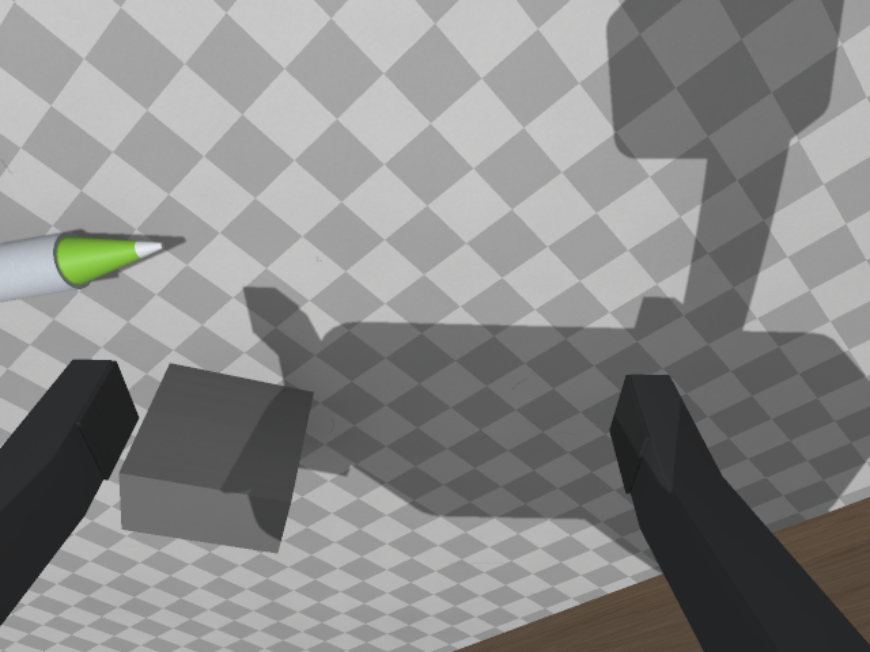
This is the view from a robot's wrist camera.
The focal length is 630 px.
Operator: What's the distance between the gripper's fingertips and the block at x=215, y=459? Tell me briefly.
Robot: Approximately 2.4 inches.
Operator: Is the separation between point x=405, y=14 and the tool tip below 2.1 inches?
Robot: no
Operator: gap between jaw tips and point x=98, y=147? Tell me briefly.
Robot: Estimated at 3.0 inches.
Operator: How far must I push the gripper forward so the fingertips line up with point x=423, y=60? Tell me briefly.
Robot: 1.7 inches from the fingertips.
